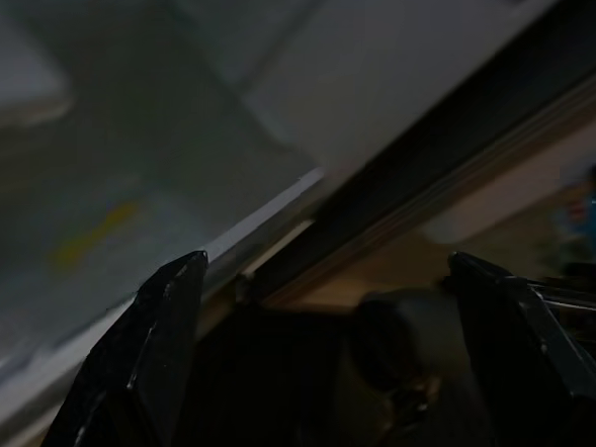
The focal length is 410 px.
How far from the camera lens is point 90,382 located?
0.066 m

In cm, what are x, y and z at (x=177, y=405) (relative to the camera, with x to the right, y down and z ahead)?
(-2.3, 3.5, 8.0)

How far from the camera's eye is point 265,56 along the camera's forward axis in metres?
0.362

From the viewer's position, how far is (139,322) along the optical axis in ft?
0.251

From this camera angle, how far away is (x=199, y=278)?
0.106 meters

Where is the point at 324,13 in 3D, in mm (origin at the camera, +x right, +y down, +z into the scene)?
(20, -160, 315)

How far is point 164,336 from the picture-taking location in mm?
78

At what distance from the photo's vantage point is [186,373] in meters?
0.087

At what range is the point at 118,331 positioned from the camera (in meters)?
0.075

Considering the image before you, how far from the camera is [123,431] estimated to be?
6.7cm

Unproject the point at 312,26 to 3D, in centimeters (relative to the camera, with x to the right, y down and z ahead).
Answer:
(1.1, -15.6, 32.6)

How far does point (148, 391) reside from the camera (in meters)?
0.069

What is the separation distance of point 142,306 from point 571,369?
3.00 inches

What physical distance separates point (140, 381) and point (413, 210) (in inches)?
12.00
